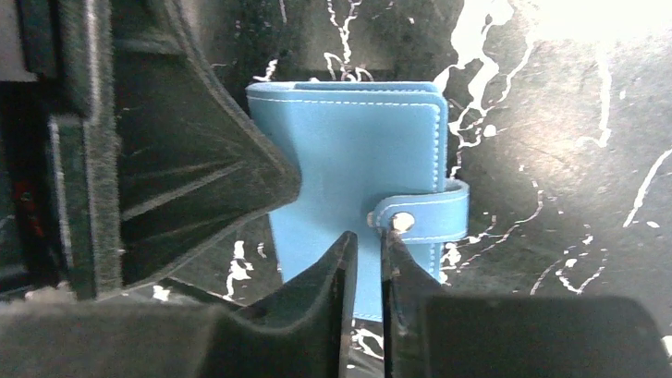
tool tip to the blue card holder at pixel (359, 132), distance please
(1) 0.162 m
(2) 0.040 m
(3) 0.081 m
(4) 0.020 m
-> (2)
